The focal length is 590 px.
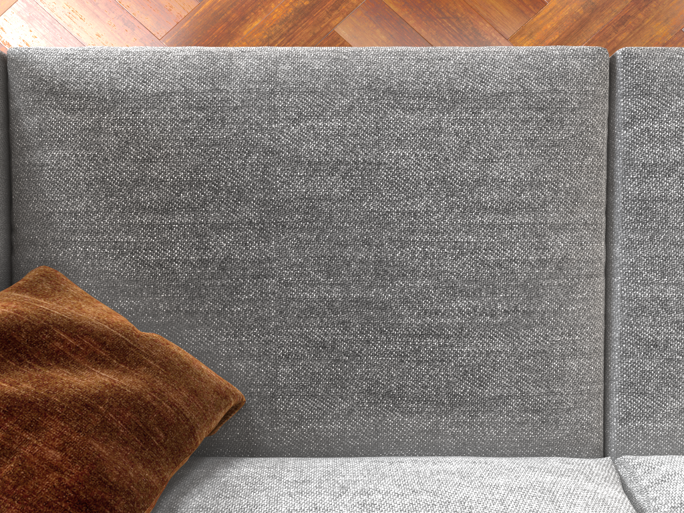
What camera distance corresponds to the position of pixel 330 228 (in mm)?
1158

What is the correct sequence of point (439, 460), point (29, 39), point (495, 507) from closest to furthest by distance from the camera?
point (495, 507), point (439, 460), point (29, 39)

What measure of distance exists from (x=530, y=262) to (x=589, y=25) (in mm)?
761

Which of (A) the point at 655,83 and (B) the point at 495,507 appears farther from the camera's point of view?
(A) the point at 655,83

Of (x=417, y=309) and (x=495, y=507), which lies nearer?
(x=495, y=507)

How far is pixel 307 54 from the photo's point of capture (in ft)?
3.90

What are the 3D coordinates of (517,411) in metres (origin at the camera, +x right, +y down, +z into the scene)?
(0.35, 0.28, 1.18)

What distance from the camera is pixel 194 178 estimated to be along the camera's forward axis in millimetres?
1148

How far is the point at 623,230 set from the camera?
3.87ft

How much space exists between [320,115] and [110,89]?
0.41m

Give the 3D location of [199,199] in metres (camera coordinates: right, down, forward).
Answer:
(-0.28, -0.14, 1.15)

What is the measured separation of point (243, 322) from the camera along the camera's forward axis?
1.17m

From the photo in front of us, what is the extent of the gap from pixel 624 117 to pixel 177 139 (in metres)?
0.88

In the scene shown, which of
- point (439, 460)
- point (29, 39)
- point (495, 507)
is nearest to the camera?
point (495, 507)

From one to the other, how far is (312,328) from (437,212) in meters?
0.33

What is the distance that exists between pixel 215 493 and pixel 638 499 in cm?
76

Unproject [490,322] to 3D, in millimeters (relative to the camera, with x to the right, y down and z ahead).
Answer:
(291, 105, 1161)

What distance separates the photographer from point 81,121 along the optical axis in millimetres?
1146

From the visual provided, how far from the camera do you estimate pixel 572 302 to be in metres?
1.17

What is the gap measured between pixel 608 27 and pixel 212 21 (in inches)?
40.0

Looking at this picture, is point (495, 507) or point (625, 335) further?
point (625, 335)

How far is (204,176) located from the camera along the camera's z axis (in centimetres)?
115

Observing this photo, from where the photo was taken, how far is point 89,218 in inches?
45.0
